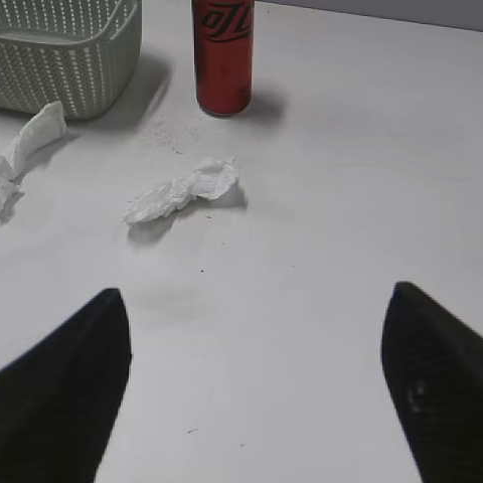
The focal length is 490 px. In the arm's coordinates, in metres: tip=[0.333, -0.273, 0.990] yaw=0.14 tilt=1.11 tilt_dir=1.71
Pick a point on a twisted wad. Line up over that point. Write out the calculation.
Twisted wad: at (10, 160)
Spot straight below the gripper: below the picture
Error right in the picture ≈ -0.212 m
Error up in the picture ≈ 0.265 m
Picture right, in the arm's axes = (cos(yaw), sin(yaw)) = (cos(0.14), sin(0.14)) = (0.990, 0.140)
Picture up, in the arm's axes = (-sin(yaw), cos(yaw)) = (-0.140, 0.990)
Move = error right × picture right + error up × picture up = -0.212 × (0.990, 0.140) + 0.265 × (-0.140, 0.990) = (-0.247, 0.233) m
Target = tip + move = (0.333, -0.273) + (-0.247, 0.233) = (0.086, -0.040) m
Length of the move = √((-0.247)² + 0.233²) = 0.340 m
Lined up before the move (within 0.02 m)? 0.340 ≥ 0.02, so no
